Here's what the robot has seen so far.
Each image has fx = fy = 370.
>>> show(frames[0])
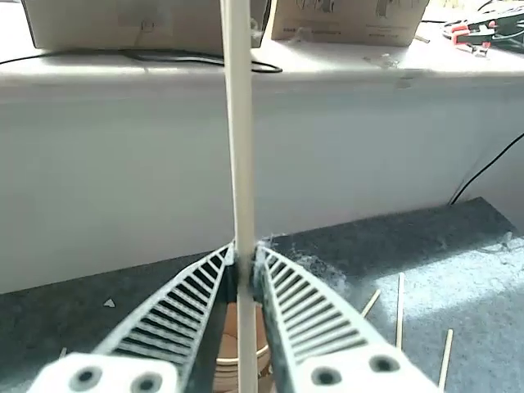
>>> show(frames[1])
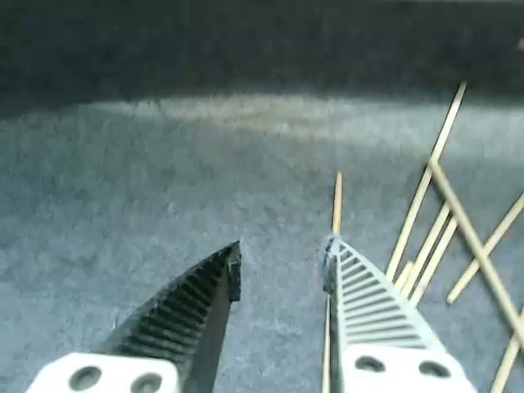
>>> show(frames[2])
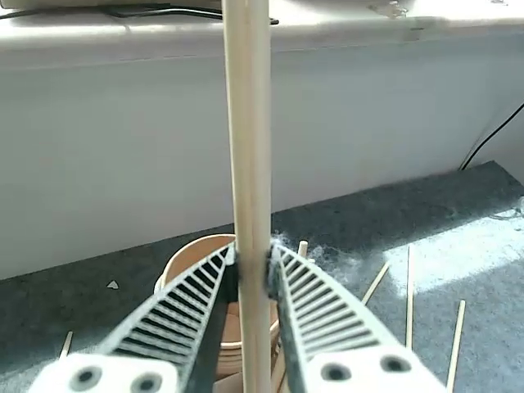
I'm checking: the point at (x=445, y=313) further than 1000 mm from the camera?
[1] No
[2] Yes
1
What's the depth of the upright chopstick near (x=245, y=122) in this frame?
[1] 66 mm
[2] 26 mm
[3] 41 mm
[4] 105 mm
4
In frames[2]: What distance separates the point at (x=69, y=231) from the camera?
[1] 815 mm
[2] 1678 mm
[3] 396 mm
3
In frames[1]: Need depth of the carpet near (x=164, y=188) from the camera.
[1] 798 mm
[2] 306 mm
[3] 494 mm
2
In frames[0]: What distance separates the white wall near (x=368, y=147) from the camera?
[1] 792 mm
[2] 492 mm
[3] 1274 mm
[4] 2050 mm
2
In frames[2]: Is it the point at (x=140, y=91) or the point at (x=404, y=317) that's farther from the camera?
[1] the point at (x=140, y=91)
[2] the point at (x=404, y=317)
2
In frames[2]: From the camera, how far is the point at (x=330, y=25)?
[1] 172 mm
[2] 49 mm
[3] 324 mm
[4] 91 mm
3
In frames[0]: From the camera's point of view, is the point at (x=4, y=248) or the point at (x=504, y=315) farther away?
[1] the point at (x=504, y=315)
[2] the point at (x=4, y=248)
1
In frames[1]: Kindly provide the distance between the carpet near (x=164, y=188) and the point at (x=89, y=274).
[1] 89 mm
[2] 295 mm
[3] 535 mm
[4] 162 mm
1
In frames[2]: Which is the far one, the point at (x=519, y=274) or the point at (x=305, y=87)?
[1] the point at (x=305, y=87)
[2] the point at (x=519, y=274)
2
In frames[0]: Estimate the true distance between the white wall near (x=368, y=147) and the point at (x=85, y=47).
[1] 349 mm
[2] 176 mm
1
